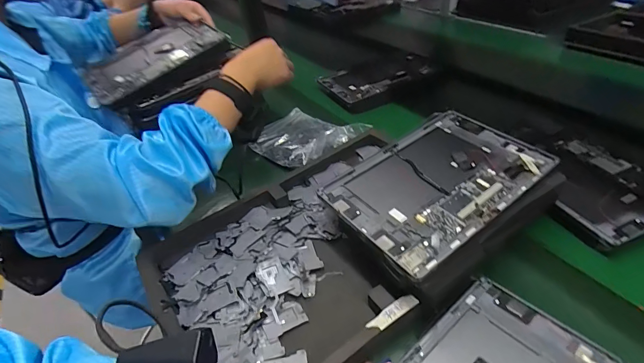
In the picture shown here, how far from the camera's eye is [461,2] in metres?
1.179

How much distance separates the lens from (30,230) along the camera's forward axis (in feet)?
1.936

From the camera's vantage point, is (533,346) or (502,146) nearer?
(533,346)

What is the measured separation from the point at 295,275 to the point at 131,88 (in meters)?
0.453

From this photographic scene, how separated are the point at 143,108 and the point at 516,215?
0.600m

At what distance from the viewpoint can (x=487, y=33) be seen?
1.170 meters

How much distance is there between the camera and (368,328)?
377mm

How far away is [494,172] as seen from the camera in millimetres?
446

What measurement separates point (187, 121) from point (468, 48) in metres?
1.118

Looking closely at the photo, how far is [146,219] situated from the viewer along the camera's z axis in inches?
17.73

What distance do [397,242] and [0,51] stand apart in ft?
1.841

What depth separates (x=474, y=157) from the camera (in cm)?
46.9

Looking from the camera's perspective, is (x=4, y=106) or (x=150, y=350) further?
(x=4, y=106)

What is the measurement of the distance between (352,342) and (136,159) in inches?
12.58

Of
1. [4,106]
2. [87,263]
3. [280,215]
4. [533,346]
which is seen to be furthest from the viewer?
[87,263]

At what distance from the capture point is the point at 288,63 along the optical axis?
617 millimetres

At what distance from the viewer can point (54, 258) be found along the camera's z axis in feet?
2.167

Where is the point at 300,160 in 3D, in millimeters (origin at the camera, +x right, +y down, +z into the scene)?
(-37, -37, 646)

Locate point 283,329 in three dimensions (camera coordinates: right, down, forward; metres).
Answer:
(-0.043, 0.164, 0.409)

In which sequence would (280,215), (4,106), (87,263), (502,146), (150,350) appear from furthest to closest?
(87,263)
(280,215)
(502,146)
(4,106)
(150,350)

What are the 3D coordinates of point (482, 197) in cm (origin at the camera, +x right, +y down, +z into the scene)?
(18.3, 1.8, 42.0)

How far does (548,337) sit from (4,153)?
60.3cm

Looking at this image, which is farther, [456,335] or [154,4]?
[154,4]
